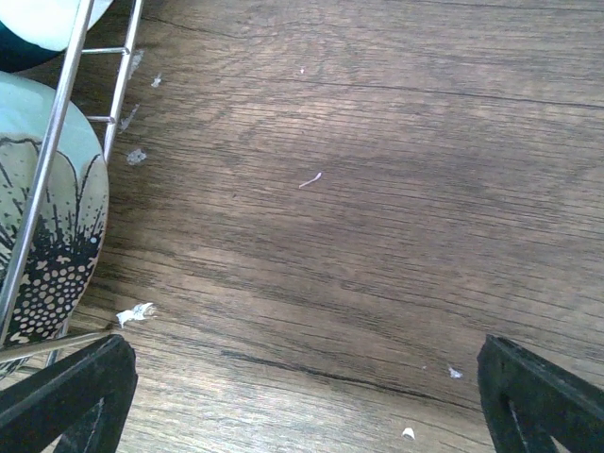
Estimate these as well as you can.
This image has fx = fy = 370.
Input: from the fingertips, is the flower-patterned mint bowl @ 72,221 under 0.17 meters away
Output: yes
Input: pointing at the dish rack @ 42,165: required horizontal and vertical move
Output: Shift it 0.075 meters left and 0.043 meters up.
Input: What is the forward (approach-axis) distance from the jaw tips to the dish rack?
Output: I'd say 0.029 meters.
